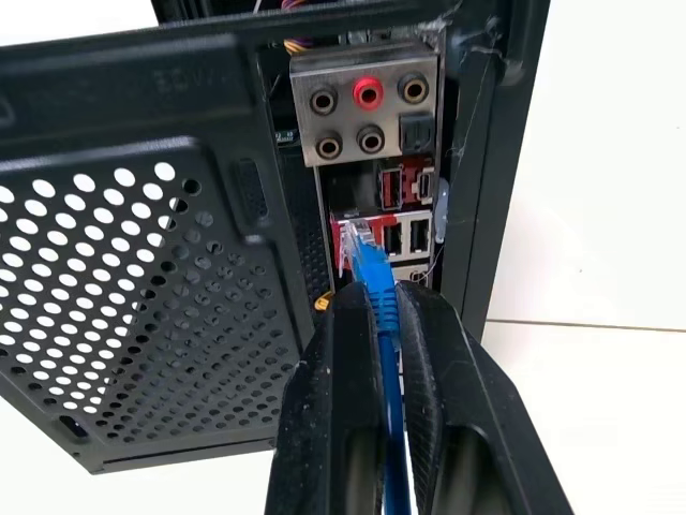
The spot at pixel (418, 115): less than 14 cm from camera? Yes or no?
Yes.
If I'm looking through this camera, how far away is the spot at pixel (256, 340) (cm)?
14.5 cm.
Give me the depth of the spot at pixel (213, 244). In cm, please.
11.9 cm.
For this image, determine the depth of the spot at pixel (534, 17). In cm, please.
9.2 cm.
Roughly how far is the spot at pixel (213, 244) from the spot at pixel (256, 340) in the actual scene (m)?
0.042 m.
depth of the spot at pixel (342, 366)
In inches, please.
2.6 in.
